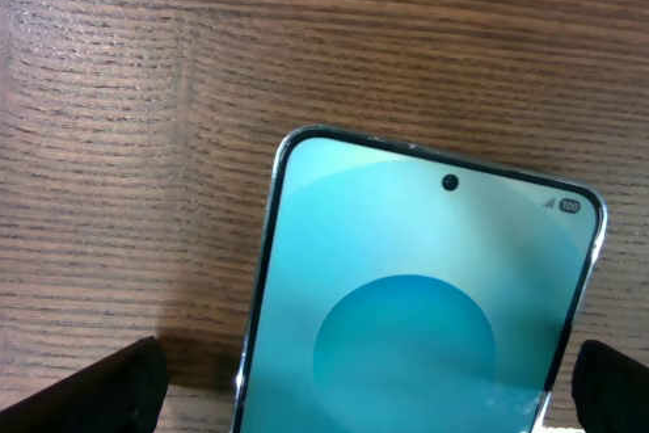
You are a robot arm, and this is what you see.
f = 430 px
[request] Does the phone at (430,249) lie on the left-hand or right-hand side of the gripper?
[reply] right
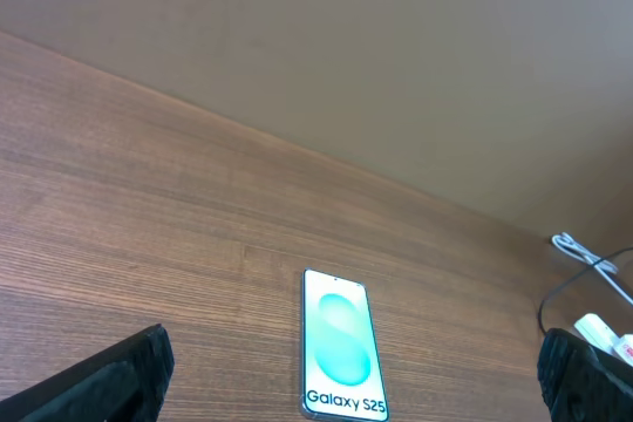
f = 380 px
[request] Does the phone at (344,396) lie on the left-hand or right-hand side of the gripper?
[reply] left
